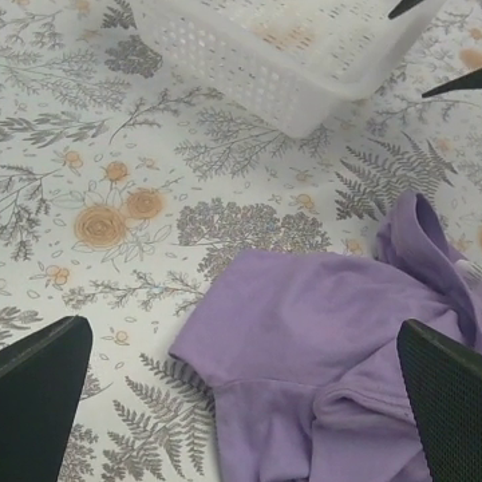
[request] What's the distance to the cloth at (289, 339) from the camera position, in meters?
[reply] About 0.345 m.
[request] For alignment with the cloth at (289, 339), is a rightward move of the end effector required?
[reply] Yes.
